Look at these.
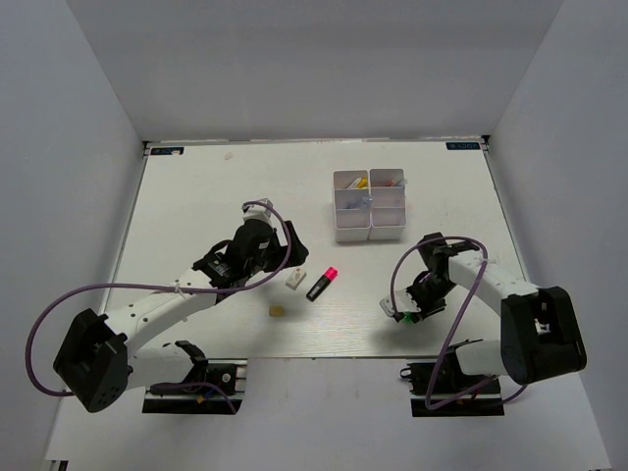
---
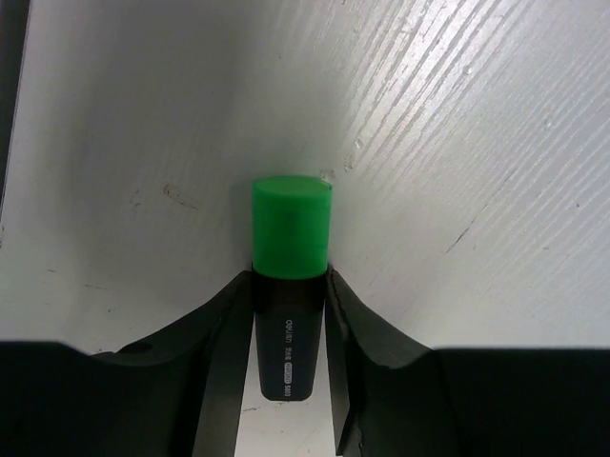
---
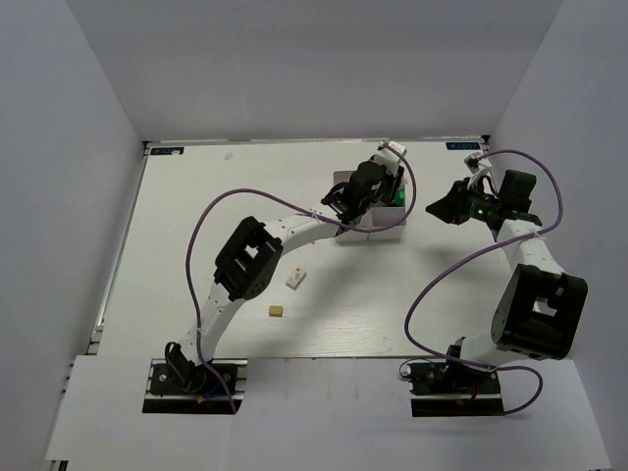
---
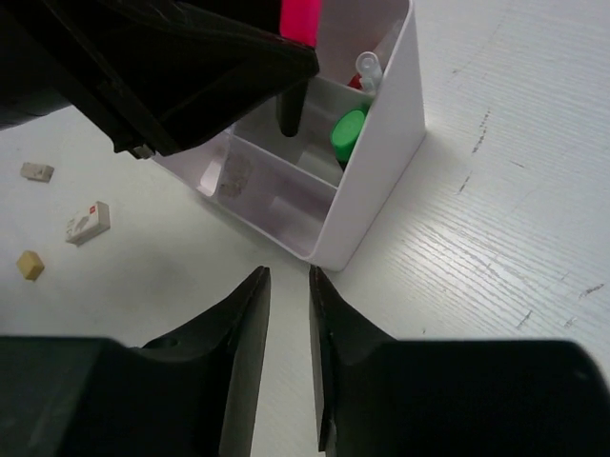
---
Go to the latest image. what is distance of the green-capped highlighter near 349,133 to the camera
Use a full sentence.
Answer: The camera's distance to the green-capped highlighter near 349,133 comes out to 21.2 centimeters.
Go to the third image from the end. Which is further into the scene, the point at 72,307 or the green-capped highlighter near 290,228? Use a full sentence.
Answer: As for the point at 72,307 and the green-capped highlighter near 290,228, the farther away is the point at 72,307.
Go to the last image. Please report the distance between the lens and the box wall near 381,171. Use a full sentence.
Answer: In camera coordinates, the box wall near 381,171 has a depth of 26.2 centimeters.
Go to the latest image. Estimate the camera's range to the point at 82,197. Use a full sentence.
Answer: The camera sees the point at 82,197 at a depth of 46.2 centimeters.
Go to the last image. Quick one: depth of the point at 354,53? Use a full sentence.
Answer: The point at 354,53 appears at a camera distance of 25.3 centimeters.
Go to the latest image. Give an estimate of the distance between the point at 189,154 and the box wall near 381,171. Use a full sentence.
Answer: As the crow flies, the point at 189,154 to the box wall near 381,171 is 19.4 centimeters.
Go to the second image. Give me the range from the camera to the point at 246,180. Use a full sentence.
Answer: The distance between the lens and the point at 246,180 is 12.8 centimeters.
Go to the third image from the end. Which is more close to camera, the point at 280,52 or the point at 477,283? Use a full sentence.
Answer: The point at 280,52 and the point at 477,283 differ in depth, and the closer of them is the point at 280,52.
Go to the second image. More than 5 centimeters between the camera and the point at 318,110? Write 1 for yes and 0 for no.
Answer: 1
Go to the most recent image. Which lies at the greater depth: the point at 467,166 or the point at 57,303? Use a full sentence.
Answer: Between the point at 467,166 and the point at 57,303, the greater distance from the camera belongs to the point at 57,303.
